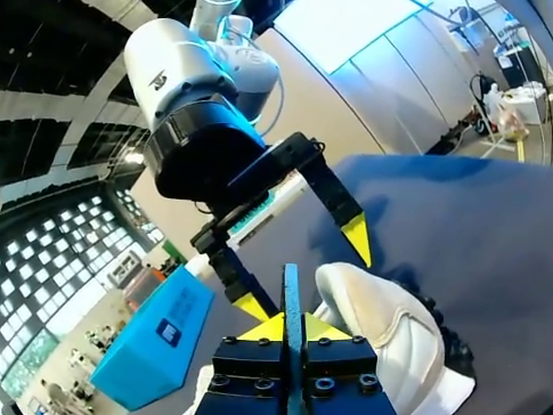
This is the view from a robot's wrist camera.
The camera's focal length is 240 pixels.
the shoe at pixel (x=388, y=336) z-depth - 81 millimetres
the point at (x=310, y=160) z-depth - 172 millimetres
the point at (x=412, y=332) z-depth - 83 millimetres
